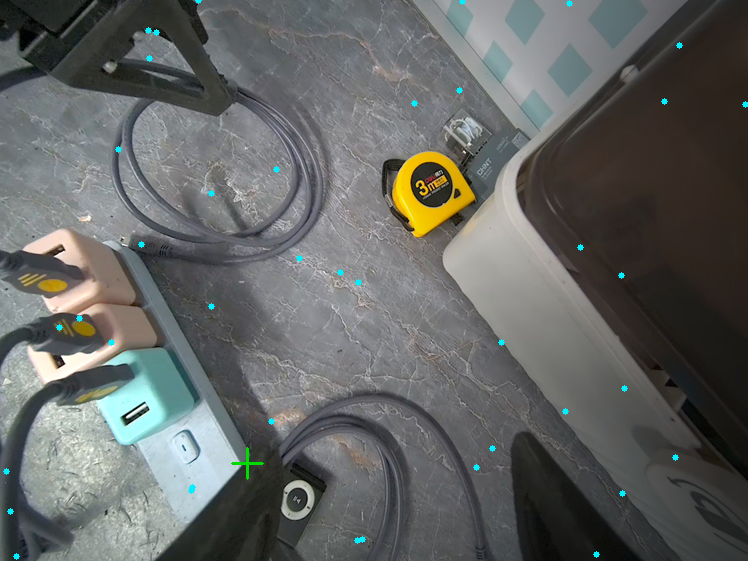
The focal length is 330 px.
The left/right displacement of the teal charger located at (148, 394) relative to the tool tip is 12 cm to the left.
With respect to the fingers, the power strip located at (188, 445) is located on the left.
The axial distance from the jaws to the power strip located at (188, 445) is 8 cm.
